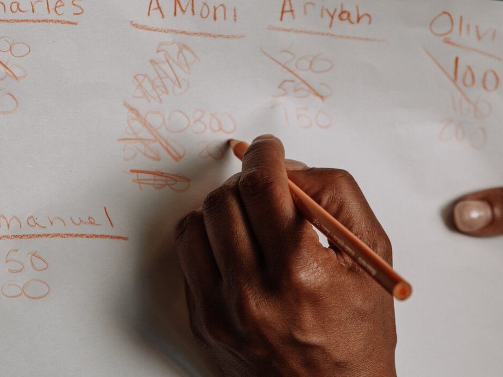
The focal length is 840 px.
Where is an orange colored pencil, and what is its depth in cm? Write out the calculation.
Location: (341, 237)
Edges: (229, 141), (408, 296)
Size in the image = √((408 - 229)² + (296 - 141)²) = 237 px
Real size ≈ 7.8 cm
Depth = focal length · real size / size in the image = 840 · 7.8 / 237 = 27.6 cm
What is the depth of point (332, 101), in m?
0.37
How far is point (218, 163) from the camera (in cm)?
35.3
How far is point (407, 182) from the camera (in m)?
0.39
